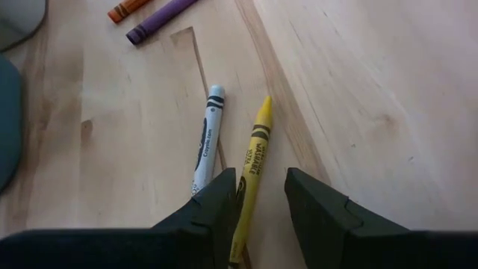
Question: The yellow crayon at 252,161 and the white crayon at 207,140, which one is more close to the robot fingers? Answer in a sentence.
Answer: Weighing the yellow crayon at 252,161 against the white crayon at 207,140, the one closer to the hand is the yellow crayon.

